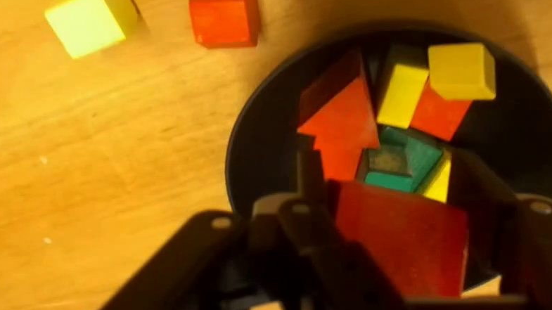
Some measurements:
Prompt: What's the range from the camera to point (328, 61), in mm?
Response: Close to 275 millimetres.

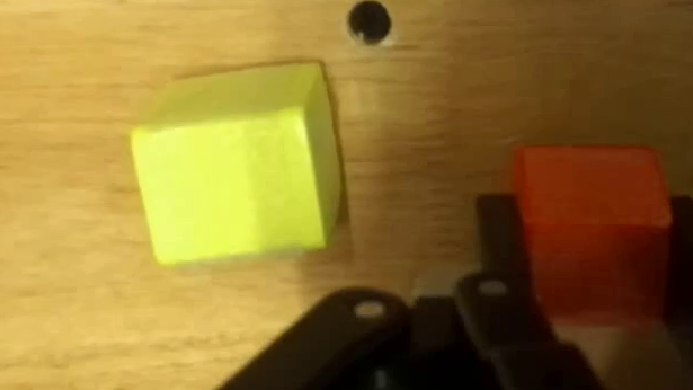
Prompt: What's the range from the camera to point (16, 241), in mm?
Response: Close to 203 millimetres.

